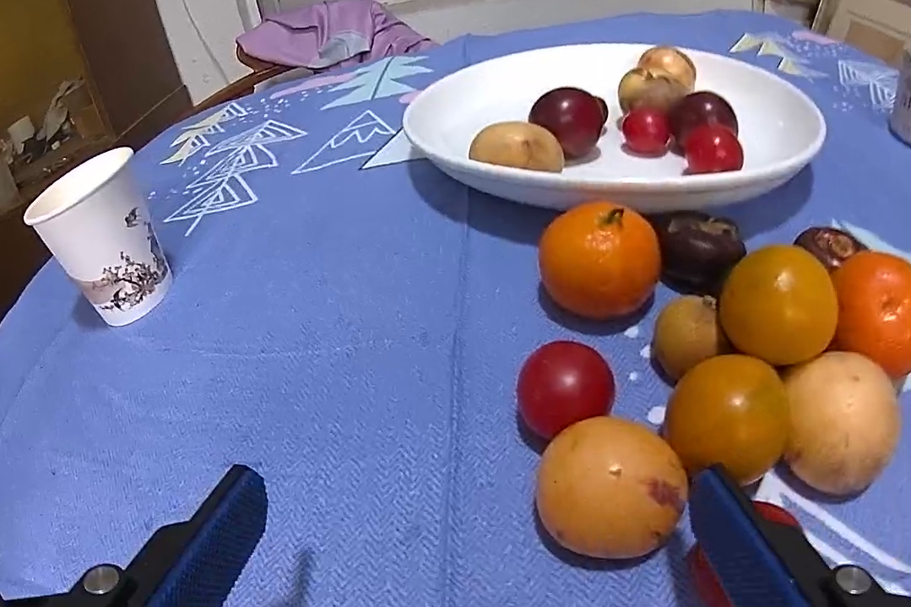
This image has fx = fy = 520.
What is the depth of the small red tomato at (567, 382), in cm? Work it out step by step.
Real size ≈ 2.9 cm
Edge pixels: (518, 404), (607, 365)
Size in the image = √((607 - 518)² + (404 - 365)²) = 97 px
Distance = focal length · real size / size in the image = 520 · 2.9 / 97 = 15.5 cm
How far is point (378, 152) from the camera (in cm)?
33.9
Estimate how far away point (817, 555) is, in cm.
6.8
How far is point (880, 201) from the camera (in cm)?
23.3
